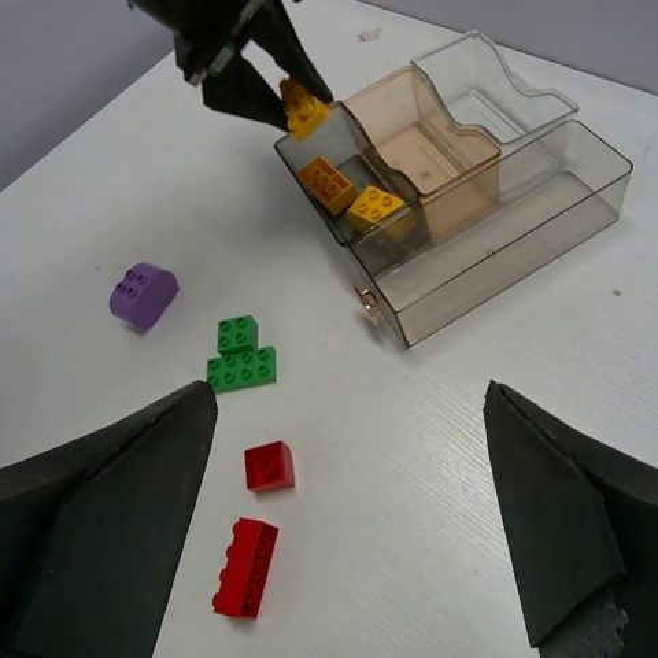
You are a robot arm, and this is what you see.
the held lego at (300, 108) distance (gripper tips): 33 cm
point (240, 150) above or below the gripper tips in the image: above
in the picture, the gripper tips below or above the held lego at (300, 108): below
